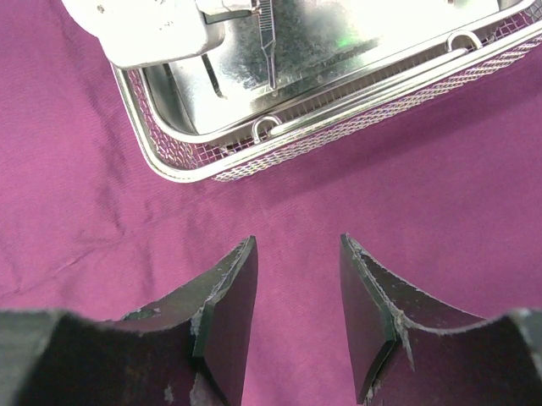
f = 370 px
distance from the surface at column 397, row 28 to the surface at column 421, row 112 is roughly 6.1 centimetres
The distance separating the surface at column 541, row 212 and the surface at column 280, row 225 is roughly 17.3 centimetres.
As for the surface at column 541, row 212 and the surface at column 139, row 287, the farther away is the surface at column 139, row 287.
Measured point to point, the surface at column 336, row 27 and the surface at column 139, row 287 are 22.8 centimetres apart.
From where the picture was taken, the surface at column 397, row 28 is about 24.4 centimetres away.
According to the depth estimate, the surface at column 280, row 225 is 25.3 centimetres from the camera.
